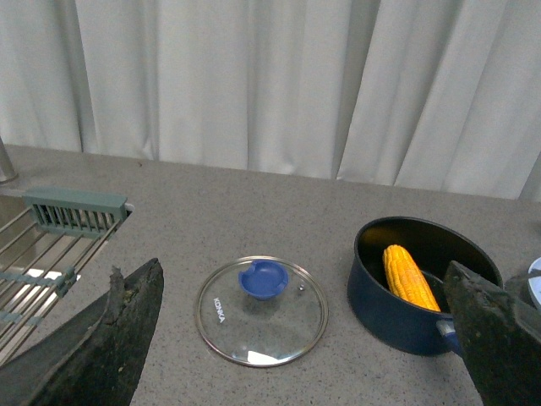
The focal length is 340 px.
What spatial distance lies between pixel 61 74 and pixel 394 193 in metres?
0.733

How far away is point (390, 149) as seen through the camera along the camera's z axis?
0.698 metres

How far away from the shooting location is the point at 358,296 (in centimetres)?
41.9

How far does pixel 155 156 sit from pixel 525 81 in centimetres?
74.6

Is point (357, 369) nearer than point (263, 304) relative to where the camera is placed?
Yes

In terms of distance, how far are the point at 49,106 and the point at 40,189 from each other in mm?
205

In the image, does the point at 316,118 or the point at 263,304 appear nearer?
the point at 263,304

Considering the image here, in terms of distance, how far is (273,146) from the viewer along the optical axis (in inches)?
28.49

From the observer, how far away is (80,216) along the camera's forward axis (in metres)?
0.640

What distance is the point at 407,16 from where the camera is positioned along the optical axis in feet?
1.812

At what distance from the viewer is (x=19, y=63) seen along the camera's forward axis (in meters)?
0.673

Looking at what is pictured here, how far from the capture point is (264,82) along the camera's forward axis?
2.143 feet

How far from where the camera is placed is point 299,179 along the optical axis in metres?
0.731

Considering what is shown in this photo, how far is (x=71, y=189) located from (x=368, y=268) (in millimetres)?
567

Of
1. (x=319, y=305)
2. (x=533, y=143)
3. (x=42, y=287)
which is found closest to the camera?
(x=319, y=305)

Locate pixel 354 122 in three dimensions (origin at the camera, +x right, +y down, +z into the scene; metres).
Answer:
(0.163, -0.166, 0.650)

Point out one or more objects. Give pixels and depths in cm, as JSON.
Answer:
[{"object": "lid", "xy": [262, 310], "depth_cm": 43.1}, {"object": "pot", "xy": [385, 305], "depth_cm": 37.5}, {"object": "metal dish rack", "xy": [51, 245], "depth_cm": 60.2}]

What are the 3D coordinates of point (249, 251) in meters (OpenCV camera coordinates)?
(-0.032, 0.067, 0.526)
